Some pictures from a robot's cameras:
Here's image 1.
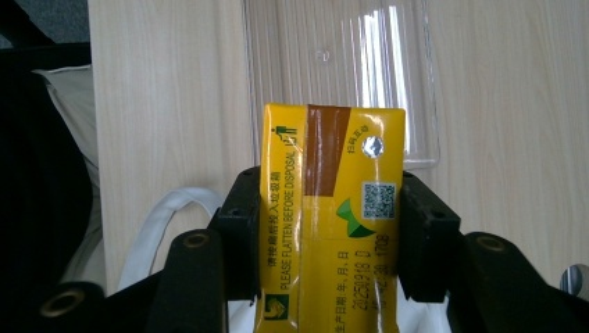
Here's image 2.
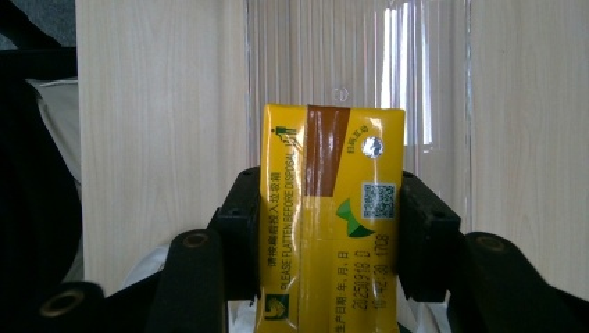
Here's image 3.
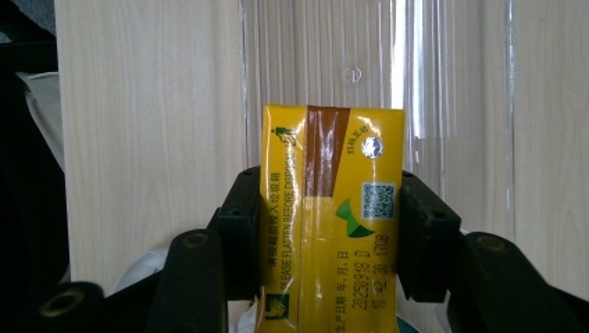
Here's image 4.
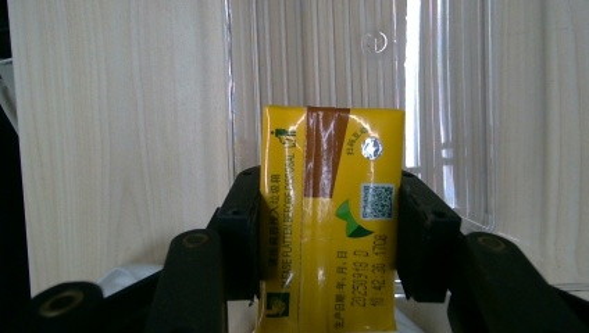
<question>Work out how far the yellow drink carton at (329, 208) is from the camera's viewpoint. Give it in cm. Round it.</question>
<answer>7 cm</answer>
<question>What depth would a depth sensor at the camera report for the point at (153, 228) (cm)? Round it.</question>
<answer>20 cm</answer>
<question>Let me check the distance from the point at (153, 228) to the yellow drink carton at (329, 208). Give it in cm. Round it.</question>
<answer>17 cm</answer>
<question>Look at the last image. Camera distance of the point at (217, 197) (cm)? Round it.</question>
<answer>20 cm</answer>
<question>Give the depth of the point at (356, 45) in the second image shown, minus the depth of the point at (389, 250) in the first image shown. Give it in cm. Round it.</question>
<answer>21 cm</answer>
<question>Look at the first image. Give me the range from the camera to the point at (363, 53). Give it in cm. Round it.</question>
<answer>33 cm</answer>
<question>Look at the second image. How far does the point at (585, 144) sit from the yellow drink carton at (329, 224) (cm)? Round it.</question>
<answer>36 cm</answer>
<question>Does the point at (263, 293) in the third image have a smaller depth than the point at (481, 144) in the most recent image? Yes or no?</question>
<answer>Yes</answer>
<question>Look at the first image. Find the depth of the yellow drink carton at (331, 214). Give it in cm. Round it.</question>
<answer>7 cm</answer>
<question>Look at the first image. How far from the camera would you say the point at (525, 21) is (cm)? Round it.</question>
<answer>35 cm</answer>
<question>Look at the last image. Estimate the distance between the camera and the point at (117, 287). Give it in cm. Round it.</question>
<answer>19 cm</answer>
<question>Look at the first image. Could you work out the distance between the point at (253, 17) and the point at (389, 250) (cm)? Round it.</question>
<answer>31 cm</answer>
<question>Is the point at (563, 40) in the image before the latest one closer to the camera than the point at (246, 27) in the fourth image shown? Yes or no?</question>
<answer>No</answer>
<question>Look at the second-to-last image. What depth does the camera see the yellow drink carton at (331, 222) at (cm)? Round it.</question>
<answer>7 cm</answer>
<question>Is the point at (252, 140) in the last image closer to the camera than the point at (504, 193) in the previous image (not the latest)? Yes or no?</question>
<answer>Yes</answer>
